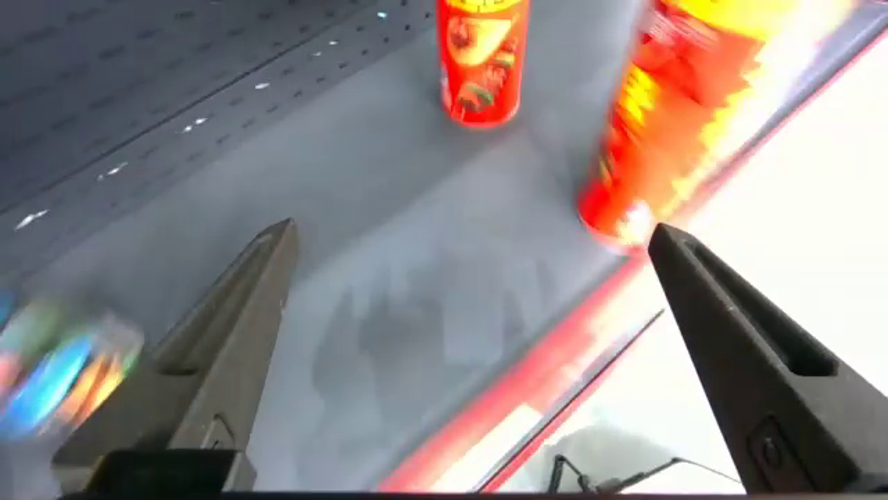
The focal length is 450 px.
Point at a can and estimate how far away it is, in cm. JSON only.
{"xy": [482, 25], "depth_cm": 30.3}
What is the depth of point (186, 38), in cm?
32.9
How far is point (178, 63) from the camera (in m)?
0.336
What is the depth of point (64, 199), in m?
0.345
